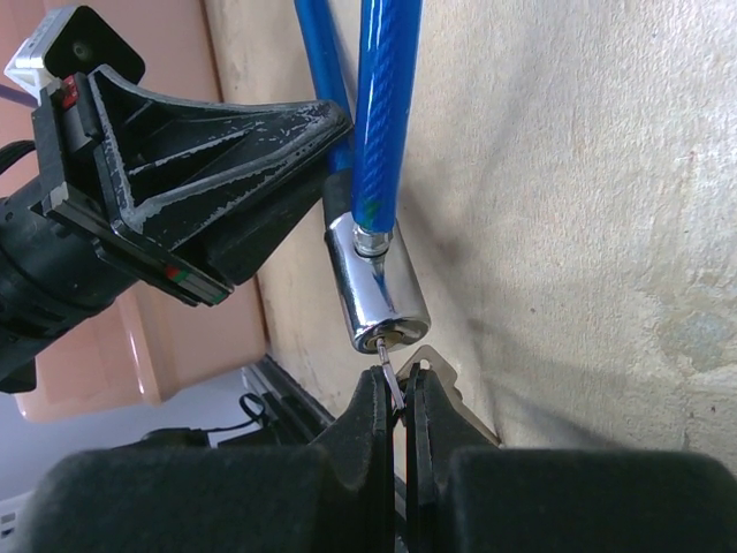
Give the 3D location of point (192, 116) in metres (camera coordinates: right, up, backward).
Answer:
(-0.071, 0.065, -0.209)

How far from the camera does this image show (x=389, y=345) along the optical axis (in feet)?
0.476

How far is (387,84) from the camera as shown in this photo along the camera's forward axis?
0.106 m

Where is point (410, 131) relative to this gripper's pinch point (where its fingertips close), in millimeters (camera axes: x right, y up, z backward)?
(4, 78, -25)

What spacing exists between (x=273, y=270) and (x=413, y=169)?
27.1 centimetres

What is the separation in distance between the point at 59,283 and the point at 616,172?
0.676ft

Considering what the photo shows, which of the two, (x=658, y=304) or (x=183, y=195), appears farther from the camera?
(x=183, y=195)

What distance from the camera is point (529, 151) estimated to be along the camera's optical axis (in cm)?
12.1

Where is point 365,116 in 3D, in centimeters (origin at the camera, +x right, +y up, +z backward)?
(0.0, 3.6, -11.4)

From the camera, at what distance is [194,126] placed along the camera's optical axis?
8.25 inches

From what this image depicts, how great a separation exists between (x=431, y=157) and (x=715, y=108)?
3.68 inches

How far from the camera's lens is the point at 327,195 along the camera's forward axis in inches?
6.57

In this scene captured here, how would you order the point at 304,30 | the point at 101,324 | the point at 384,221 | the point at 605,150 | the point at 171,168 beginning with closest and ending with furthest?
the point at 605,150
the point at 384,221
the point at 171,168
the point at 304,30
the point at 101,324

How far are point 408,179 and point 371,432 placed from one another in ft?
0.362

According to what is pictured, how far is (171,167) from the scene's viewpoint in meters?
0.190

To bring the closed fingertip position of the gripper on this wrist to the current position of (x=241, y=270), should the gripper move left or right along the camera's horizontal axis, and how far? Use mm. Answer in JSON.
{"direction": "left", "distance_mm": 62}

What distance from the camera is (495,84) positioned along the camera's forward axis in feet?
0.418

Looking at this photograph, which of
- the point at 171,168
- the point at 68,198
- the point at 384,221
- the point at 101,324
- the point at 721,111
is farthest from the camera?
the point at 101,324

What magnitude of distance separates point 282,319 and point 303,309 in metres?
0.077

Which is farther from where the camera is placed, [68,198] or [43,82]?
[43,82]

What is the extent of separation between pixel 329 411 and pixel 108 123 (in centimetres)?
22.9

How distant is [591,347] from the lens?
0.114m

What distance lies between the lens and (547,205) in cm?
11.8

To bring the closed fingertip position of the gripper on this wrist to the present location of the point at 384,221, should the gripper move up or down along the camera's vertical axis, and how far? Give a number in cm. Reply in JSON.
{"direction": "up", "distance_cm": 4.3}

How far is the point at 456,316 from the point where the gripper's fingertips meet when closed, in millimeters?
33

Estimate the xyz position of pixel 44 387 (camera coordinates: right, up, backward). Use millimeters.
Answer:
(-268, -93, -434)

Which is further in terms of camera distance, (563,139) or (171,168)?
(171,168)
